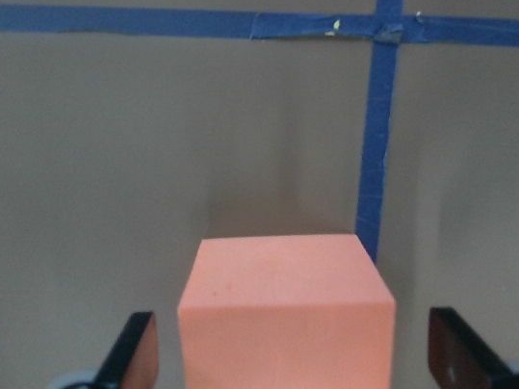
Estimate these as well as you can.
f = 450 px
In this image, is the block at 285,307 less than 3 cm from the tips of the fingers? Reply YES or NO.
NO
